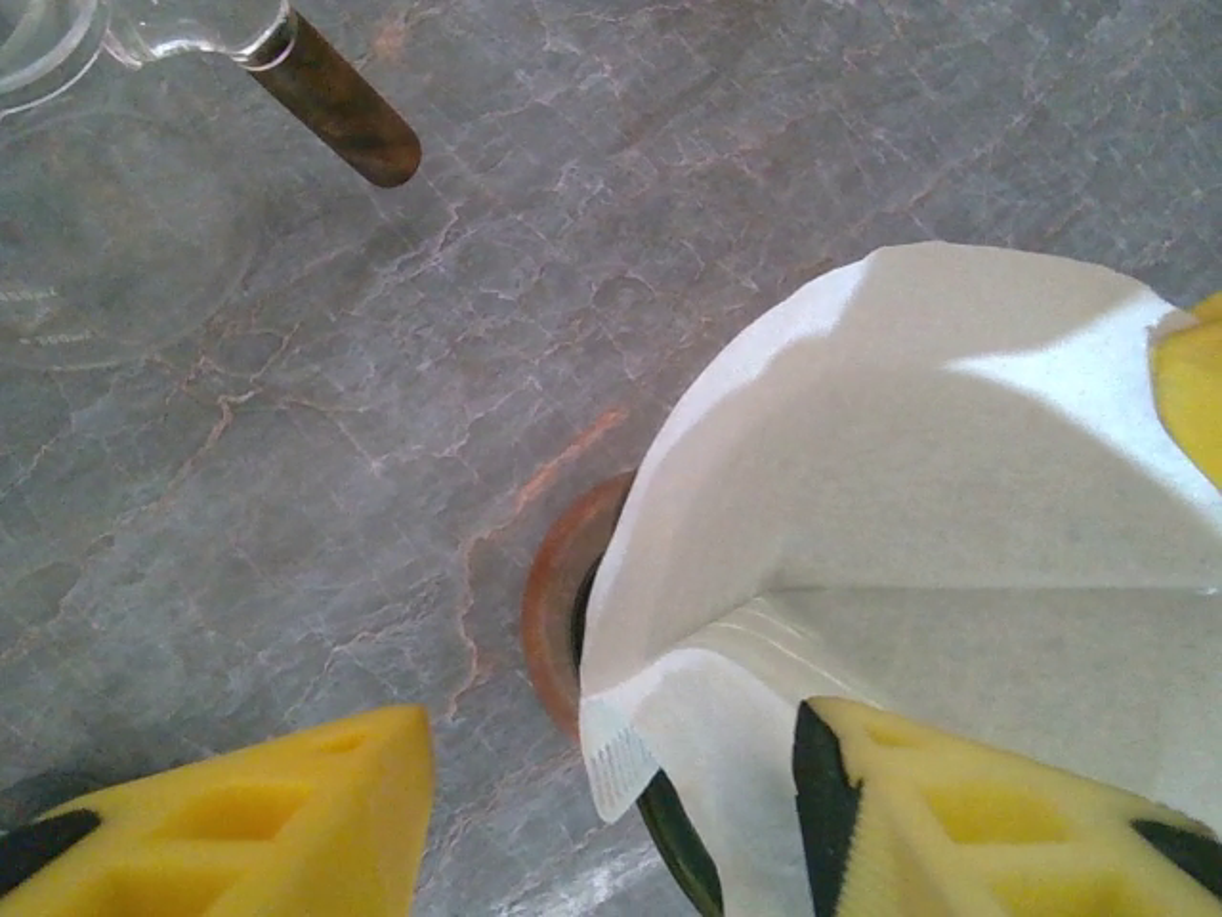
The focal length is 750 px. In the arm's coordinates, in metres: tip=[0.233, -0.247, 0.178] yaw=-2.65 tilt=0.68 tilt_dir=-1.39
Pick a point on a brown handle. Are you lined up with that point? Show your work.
Brown handle: at (298, 67)
Where the gripper would land if lowered vertically: (610, 738)
Offset right in the image ≈ -0.061 m
Offset up in the image ≈ 0.154 m
Image right, in the arm's axes = (cos(yaw), sin(yaw)) = (cos(-2.65), sin(-2.65)) = (-0.882, -0.472)
Image up, in the arm's axes = (-sin(yaw), cos(yaw)) = (0.472, -0.882)
Move = offset right · image right + offset up · image up = -0.061 · (-0.882, -0.472) + 0.154 · (0.472, -0.882) = (0.126, -0.107) m
Target = tip + move = (0.233, -0.247) + (0.126, -0.107) = (0.359, -0.354) m
Distance to move = √(0.126² + (-0.107)²) = 0.165 m
Lined up (within 0.02 m)? 0.165 ≥ 0.02, so no
